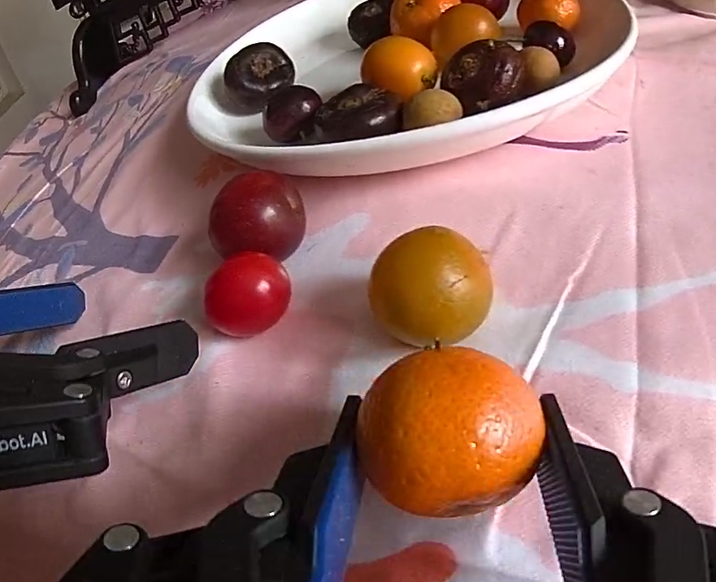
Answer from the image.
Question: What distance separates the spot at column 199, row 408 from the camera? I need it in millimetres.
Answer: 167

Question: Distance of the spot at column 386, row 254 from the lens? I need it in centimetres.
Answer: 14.8

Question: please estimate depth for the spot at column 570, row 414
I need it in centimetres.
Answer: 12.6

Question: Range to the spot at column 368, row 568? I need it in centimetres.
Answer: 11.7

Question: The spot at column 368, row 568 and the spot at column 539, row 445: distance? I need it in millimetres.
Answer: 58

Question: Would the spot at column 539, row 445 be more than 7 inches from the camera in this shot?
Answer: nope

